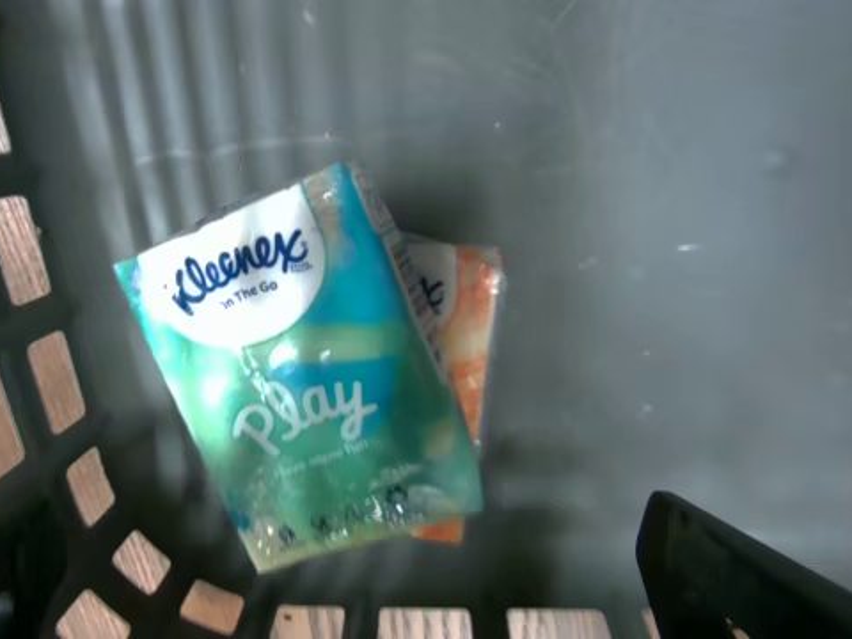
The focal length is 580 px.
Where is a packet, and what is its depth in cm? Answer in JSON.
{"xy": [283, 309], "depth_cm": 10.9}
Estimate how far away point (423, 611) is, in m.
0.166
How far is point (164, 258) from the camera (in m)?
0.112
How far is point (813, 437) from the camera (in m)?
0.150
